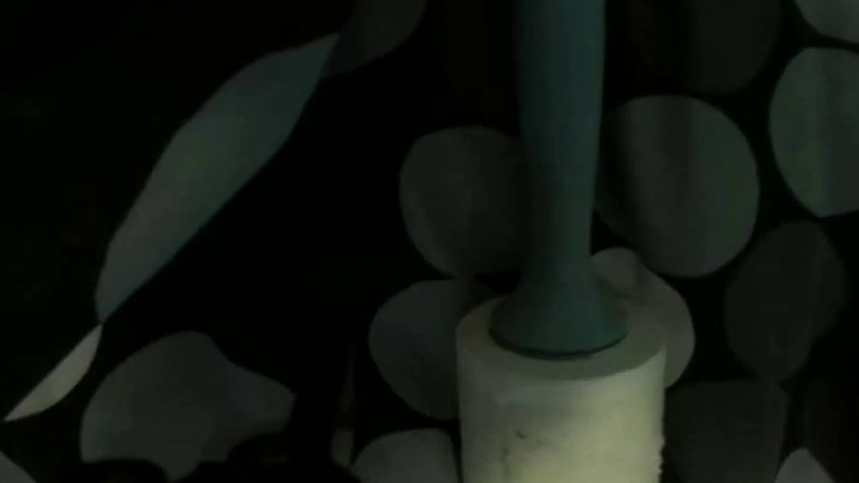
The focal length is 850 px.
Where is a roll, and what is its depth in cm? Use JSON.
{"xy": [562, 415], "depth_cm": 23.4}
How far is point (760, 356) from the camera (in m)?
0.275
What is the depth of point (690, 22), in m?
0.248
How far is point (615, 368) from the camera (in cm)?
23.7
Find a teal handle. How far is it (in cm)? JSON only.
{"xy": [556, 321], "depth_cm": 24.4}
